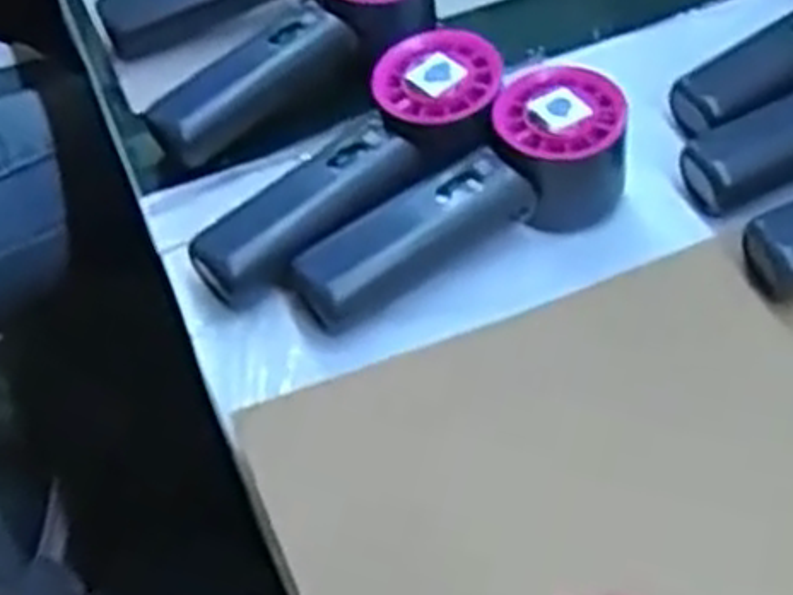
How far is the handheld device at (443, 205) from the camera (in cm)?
51.2
